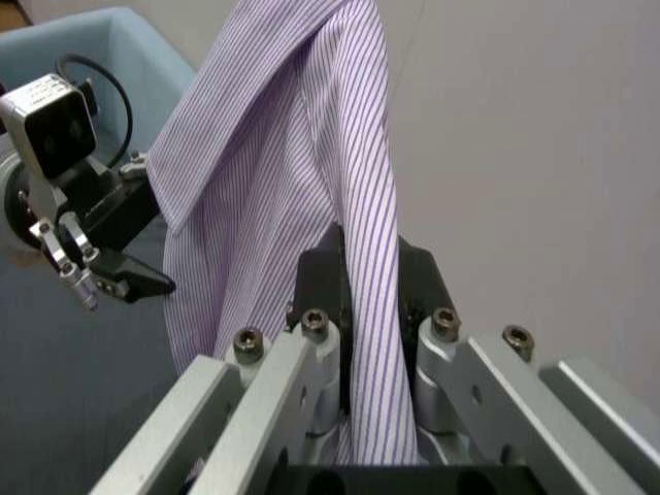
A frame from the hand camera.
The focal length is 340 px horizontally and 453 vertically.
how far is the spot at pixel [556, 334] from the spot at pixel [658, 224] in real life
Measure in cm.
18.6 centimetres

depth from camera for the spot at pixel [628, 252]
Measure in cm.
50.8 centimetres

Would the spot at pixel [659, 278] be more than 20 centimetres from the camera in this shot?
yes

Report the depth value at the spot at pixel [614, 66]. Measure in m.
0.495 metres

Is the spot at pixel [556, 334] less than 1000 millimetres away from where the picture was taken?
yes

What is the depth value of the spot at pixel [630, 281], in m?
0.509 metres

